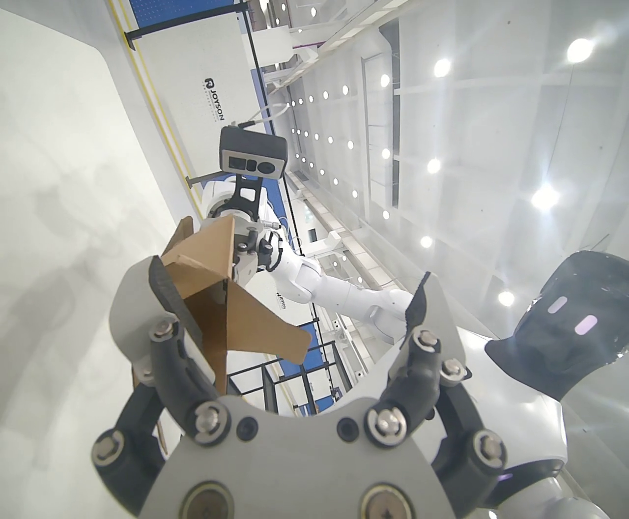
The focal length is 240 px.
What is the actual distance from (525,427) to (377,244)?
19.307 feet

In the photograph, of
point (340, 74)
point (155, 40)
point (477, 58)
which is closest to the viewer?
point (155, 40)

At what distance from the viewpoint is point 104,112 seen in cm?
38.7

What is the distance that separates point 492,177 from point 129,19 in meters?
4.597

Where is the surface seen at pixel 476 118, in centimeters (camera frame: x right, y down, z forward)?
(249.6, -206.2, 315.4)

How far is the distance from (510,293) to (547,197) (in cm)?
145.3

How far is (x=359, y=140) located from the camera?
18.000 feet

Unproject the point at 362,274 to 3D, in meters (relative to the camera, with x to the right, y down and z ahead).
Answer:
(1.591, 0.289, 6.075)

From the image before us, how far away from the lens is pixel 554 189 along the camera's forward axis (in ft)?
8.714

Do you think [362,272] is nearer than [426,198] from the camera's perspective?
No

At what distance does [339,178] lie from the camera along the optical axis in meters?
6.647

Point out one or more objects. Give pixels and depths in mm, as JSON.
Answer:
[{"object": "carton", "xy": [231, 300], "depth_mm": 150}]

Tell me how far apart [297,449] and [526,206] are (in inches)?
169.52

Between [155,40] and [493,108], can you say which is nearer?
[155,40]

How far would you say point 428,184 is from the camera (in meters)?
4.150

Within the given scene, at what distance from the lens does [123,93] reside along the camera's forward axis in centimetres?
173.1

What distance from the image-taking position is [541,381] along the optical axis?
1.180 feet

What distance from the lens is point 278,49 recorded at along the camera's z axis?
13.641ft
